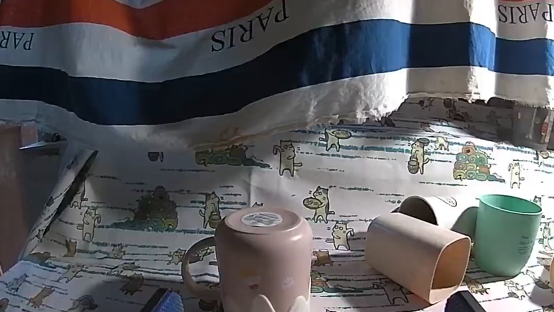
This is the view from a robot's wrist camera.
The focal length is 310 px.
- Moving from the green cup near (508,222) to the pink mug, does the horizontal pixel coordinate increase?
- No.
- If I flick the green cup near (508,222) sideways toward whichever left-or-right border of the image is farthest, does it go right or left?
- Left.
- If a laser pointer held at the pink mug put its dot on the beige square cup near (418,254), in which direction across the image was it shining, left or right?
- Right.
